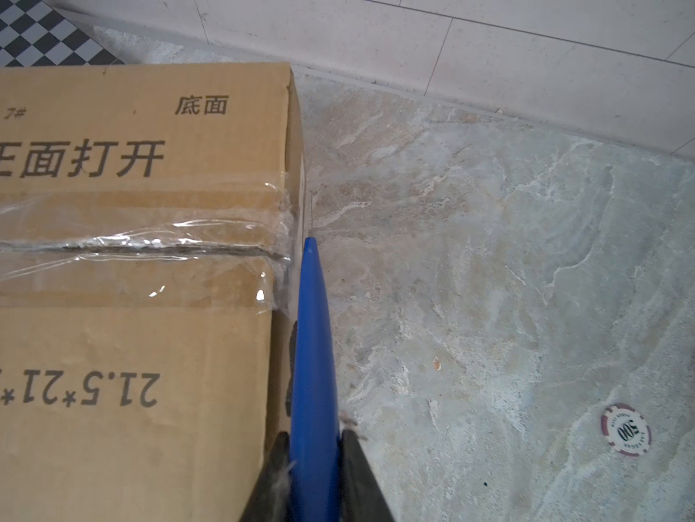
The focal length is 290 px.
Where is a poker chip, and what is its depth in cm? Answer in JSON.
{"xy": [626, 429], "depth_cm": 26.8}
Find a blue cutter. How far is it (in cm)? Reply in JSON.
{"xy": [312, 339], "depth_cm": 9.8}
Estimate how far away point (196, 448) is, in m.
0.106
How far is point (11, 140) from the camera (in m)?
0.145
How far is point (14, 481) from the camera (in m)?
0.106
